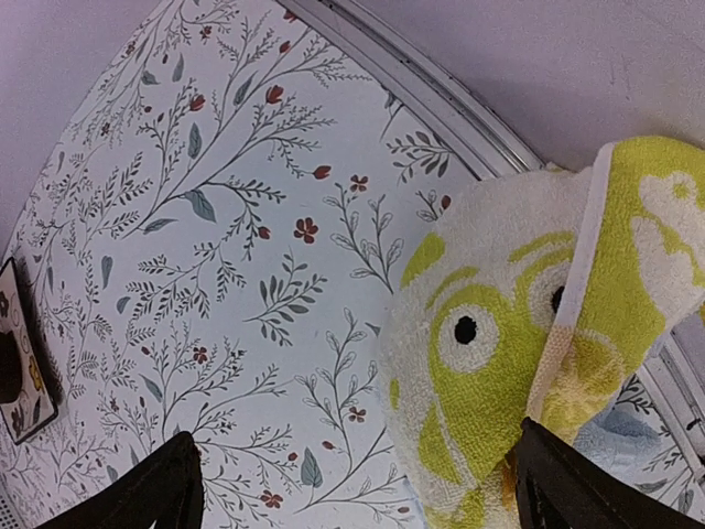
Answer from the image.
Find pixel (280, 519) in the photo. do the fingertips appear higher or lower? higher
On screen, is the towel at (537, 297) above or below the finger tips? above
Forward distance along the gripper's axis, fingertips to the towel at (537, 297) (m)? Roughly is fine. ~0.03 metres
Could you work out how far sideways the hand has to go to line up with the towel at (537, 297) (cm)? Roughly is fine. right by 6 centimetres
